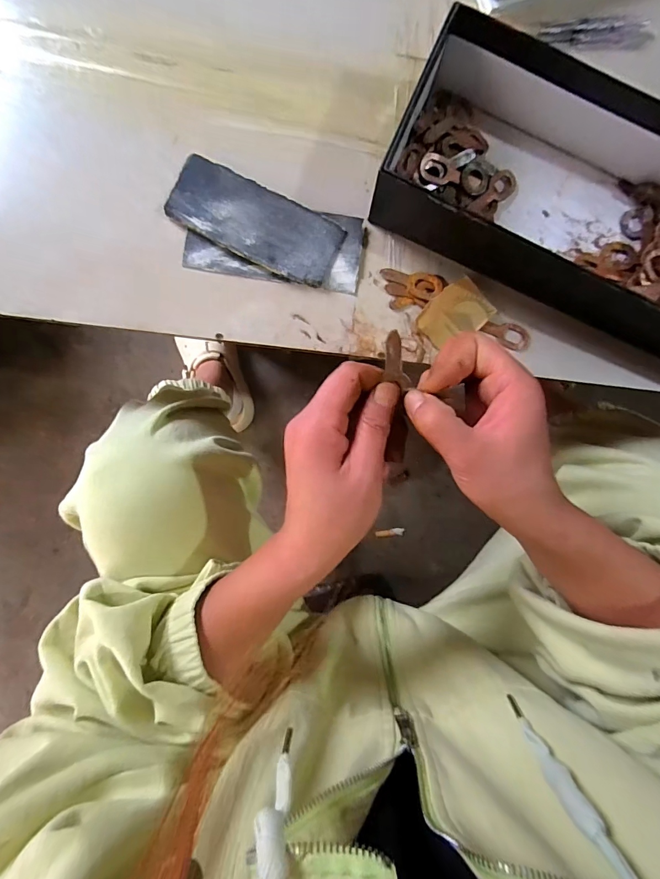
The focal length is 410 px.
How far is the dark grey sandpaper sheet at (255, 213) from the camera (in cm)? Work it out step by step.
Endpoints: (174, 184), (333, 263)
Physical size ≈ 14.1 cm
Apparent size = √((333 - 174)² + (263 - 184)²) = 178 px
Depth = focal length × physical size / apparent size = 410 × 14.1 / 178 = 32.5 cm
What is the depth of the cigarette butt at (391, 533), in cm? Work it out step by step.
Endpoints: (374, 534), (405, 531)
Physical size ≈ 6.0 cm
Apparent size = √((405 - 374)² + (534 - 531)²) = 31 px
Depth = focal length × physical size / apparent size = 410 × 6.0 / 31 = 79.4 cm
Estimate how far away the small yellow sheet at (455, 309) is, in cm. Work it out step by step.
Endpoints: (427, 339), (481, 292)
Physical size ≈ 5.8 cm
Apparent size = √((481 - 427)² + (339 - 292)²) = 72 px
Depth = focal length × physical size / apparent size = 410 × 5.8 / 72 = 33.0 cm
